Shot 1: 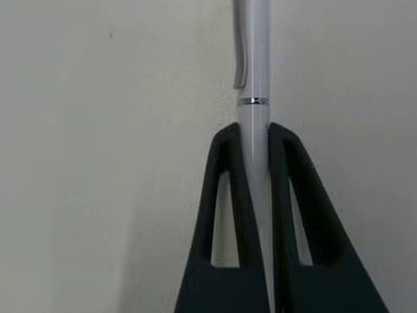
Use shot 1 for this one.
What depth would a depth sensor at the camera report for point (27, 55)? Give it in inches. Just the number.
5.3

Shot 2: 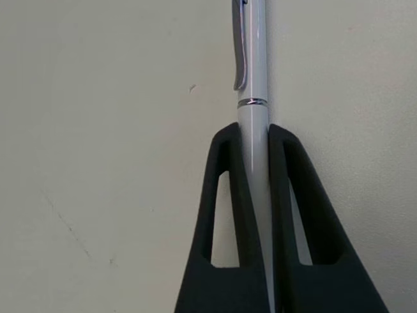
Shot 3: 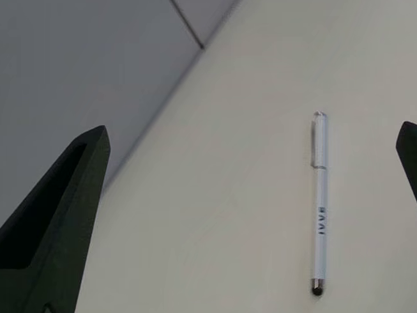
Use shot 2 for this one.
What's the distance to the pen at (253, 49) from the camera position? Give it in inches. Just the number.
5.3

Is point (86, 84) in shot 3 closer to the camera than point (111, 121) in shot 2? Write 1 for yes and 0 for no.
0

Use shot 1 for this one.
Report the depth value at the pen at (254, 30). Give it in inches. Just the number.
4.9

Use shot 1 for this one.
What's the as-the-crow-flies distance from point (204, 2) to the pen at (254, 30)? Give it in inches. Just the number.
0.7

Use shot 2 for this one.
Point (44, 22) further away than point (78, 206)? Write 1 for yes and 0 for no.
1

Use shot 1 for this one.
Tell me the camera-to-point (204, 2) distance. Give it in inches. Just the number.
5.0

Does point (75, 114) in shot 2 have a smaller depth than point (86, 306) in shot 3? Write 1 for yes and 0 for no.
1

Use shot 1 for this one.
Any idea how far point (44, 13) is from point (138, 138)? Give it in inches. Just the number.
2.0

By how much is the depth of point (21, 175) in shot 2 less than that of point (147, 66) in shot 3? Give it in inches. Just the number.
8.6

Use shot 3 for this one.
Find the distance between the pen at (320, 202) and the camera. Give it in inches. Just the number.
12.4

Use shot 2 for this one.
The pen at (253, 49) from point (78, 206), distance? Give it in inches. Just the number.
3.3

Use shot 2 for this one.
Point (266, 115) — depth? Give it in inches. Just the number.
5.1

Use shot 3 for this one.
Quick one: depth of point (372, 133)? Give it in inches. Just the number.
12.6

